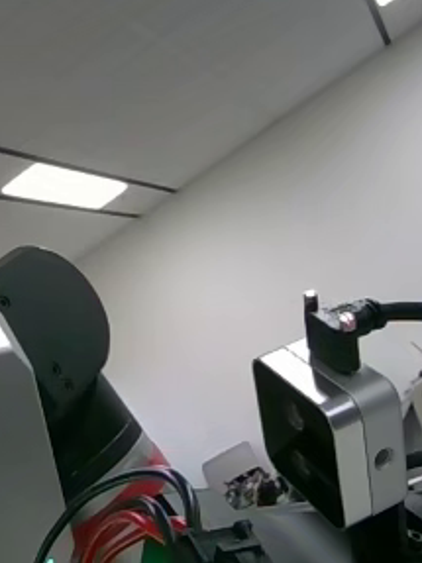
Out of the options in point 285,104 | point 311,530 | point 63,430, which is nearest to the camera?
point 311,530

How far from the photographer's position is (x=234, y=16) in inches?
147.04

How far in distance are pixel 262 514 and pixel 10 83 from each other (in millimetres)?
3224

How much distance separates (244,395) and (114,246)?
1478 mm

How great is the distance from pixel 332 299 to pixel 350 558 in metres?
5.00

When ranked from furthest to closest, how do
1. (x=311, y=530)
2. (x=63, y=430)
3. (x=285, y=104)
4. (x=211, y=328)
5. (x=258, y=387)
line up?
(x=211, y=328), (x=285, y=104), (x=63, y=430), (x=311, y=530), (x=258, y=387)

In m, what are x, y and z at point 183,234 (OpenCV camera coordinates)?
(-0.206, -0.349, 5.641)

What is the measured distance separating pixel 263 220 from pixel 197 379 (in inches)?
47.41

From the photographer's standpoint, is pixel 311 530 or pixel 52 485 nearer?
pixel 311 530

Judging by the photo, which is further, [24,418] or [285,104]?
[285,104]

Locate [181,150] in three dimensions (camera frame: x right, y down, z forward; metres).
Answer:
(-0.193, -0.856, 4.970)

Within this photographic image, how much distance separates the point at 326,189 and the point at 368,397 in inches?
202.28

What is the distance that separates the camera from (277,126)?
5444mm

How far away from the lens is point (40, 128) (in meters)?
3.75

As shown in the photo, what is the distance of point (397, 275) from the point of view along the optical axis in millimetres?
5077

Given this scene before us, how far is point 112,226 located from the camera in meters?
5.70

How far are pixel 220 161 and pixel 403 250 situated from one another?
140.8 centimetres

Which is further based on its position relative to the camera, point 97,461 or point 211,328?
point 211,328

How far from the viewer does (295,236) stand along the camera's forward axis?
532.4 cm

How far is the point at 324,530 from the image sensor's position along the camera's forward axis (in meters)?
0.27

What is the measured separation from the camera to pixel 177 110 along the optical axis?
4401mm

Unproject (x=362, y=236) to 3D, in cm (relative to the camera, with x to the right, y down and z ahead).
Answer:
(97.2, -30.5, 516.6)

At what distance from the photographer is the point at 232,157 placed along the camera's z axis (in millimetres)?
5551
